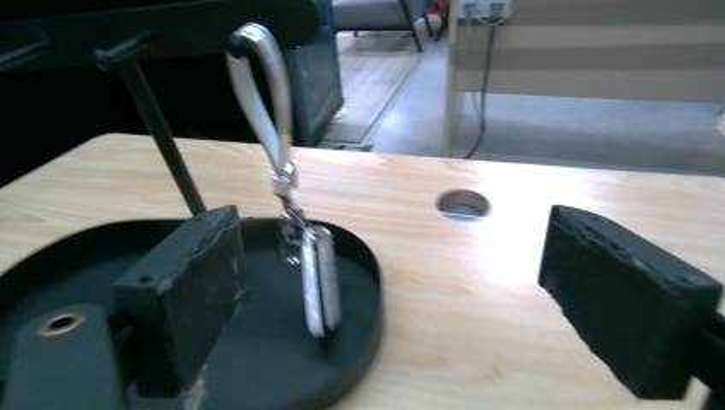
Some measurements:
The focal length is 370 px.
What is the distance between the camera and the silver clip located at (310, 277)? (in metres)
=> Around 0.229 m.
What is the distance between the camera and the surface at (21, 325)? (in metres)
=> Around 0.276 m.
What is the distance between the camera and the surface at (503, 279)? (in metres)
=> Around 0.279 m.
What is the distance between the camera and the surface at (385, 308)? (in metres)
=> Around 0.267 m.
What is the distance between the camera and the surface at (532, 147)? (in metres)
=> Around 1.667 m.
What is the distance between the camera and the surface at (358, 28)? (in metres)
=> Around 3.012 m.
